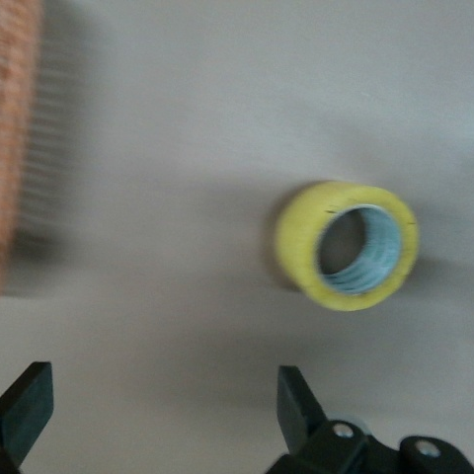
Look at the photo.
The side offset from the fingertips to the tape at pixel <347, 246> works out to 15.9 cm right.
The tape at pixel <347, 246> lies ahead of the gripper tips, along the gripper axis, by 20.2 cm.
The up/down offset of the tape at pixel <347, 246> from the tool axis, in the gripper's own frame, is 4.0 cm up.
